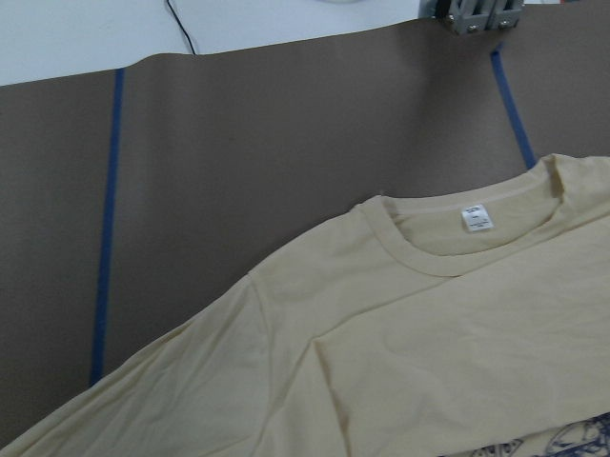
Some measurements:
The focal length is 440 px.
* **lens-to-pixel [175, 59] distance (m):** 0.488
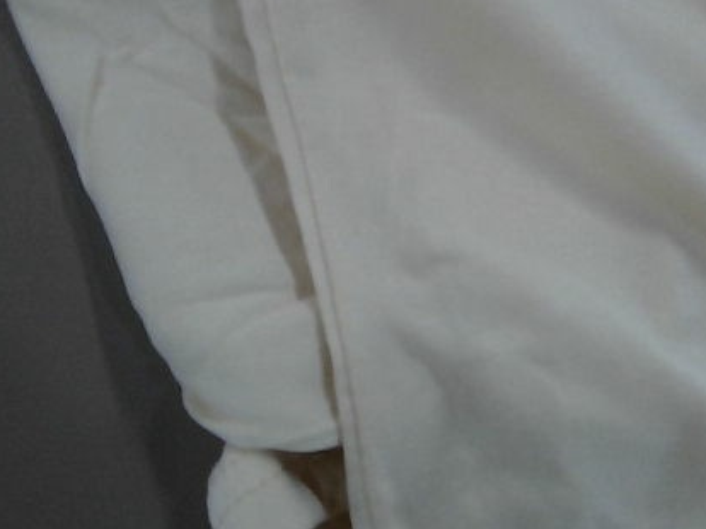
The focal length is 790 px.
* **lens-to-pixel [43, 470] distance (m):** 0.164
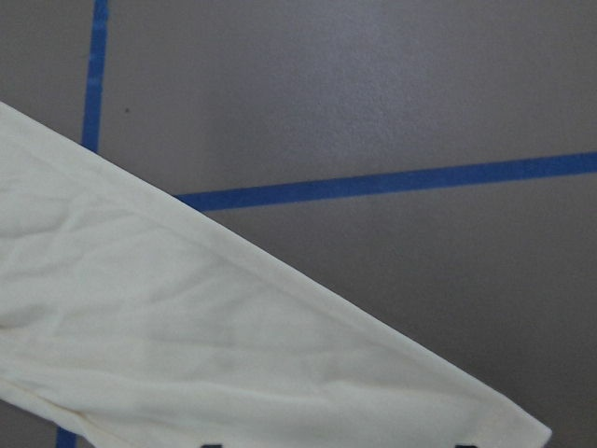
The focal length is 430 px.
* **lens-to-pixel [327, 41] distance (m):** 0.231
